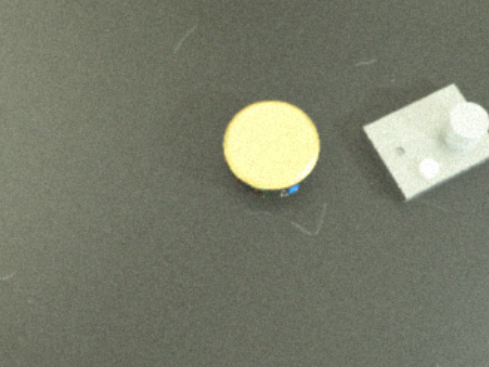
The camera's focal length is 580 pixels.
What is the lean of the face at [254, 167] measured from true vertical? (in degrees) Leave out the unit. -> 90
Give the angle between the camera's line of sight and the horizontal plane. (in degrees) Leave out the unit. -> 72
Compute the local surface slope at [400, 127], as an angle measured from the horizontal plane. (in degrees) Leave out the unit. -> 0
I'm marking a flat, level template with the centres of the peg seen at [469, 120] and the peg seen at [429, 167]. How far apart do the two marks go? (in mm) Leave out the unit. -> 51
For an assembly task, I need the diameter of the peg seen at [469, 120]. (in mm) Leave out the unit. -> 35
